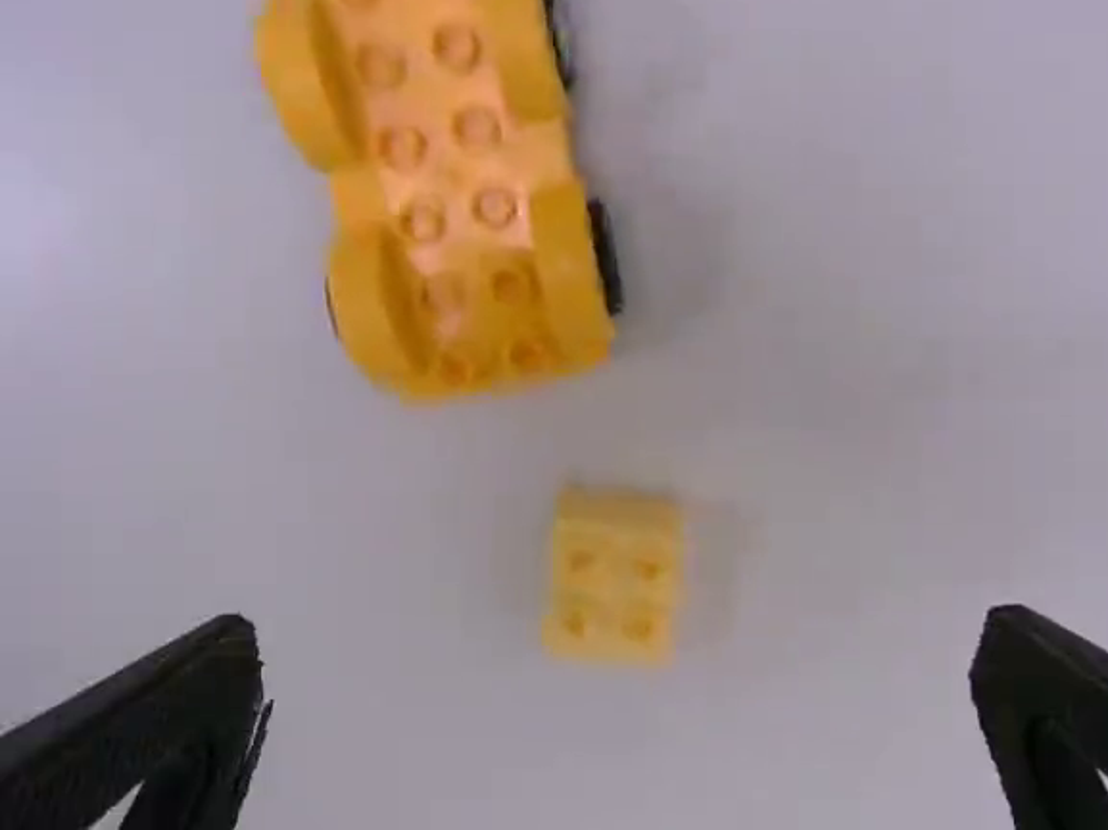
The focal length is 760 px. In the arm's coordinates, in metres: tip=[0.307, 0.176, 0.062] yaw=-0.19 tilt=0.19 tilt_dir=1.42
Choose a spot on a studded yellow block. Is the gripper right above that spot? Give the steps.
Studded yellow block: at (615, 577)
Where the gripper would land: (625, 415)
Gap right in the picture ≈ -0.002 m
Gap up in the picture ≈ -0.036 m
Picture right, in the arm's axes = (cos(yaw), sin(yaw)) = (cos(-0.19), sin(-0.19)) = (0.982, -0.189)
Picture up, in the arm's axes = (-sin(yaw), cos(yaw)) = (0.189, 0.982)
Move = gap right · picture right + gap up · picture up = -0.002 · (0.982, -0.189) + (-0.036) · (0.189, 0.982) = (-0.009, -0.035) m
Target = tip + move = (0.307, 0.176) + (-0.009, -0.035) = (0.298, 0.141) m
Length of the move = √((-0.009)² + (-0.035)²) = 0.036 m
Lined up (within 0.02 m)? 0.036 ≥ 0.02, so no
